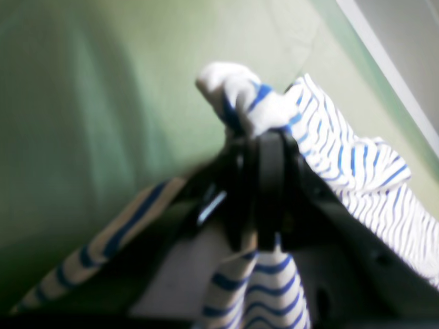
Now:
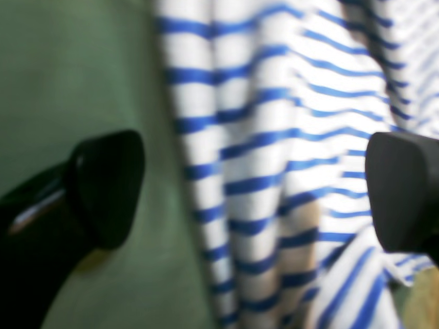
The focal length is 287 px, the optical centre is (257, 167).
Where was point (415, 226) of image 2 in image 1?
out of view
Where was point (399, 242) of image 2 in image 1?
out of view
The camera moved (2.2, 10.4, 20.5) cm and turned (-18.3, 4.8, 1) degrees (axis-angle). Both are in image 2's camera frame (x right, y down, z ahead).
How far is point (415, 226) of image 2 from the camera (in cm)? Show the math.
Same point in image 1: out of view, so can't triangulate
Depth ≈ 7.3 cm
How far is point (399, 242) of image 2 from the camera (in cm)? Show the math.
Same point in image 1: out of view, so can't triangulate
Depth ≈ 7.8 cm
